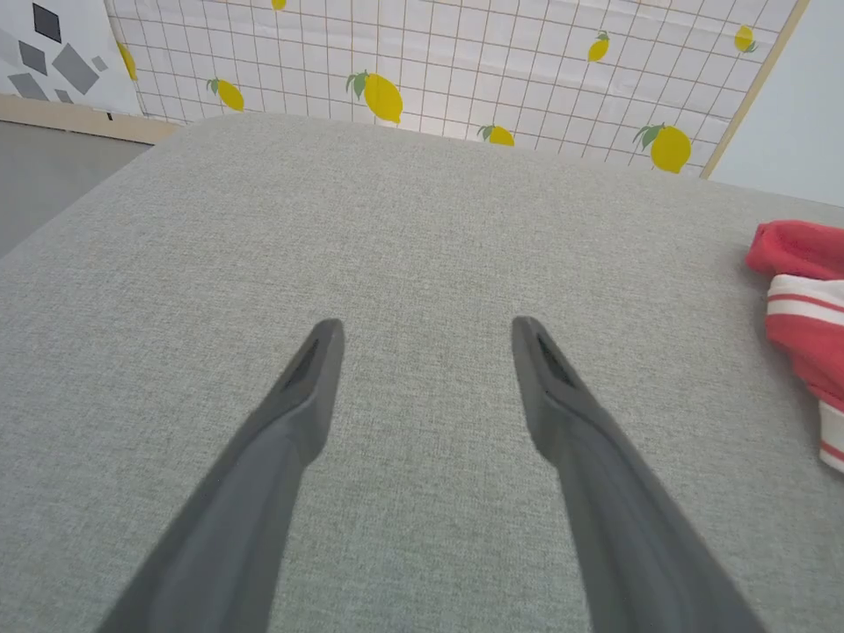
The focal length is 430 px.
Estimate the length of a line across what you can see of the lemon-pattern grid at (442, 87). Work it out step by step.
Real size: about 122.8 cm
Edge pixels: (137, 87), (750, 87)
Size in the image = 750 - 137 = 613 px
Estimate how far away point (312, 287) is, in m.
0.23
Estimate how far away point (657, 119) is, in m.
0.81
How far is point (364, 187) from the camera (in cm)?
31.2
